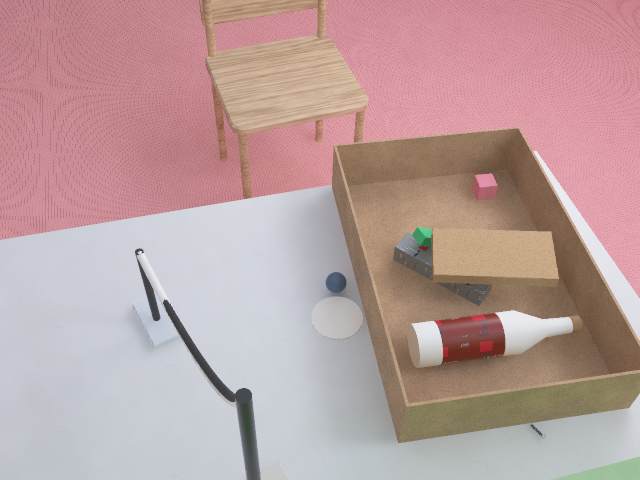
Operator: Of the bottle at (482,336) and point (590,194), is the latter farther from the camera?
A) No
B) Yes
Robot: B) Yes
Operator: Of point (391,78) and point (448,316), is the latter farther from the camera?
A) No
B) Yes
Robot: A) No
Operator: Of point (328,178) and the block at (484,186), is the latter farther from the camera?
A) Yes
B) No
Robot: B) No
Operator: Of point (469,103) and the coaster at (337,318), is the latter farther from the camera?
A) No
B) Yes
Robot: A) No
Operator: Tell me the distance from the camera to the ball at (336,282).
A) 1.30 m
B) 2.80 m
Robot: A) 1.30 m
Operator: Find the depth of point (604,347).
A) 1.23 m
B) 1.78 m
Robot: A) 1.23 m
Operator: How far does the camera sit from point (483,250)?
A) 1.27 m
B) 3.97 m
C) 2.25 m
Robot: A) 1.27 m
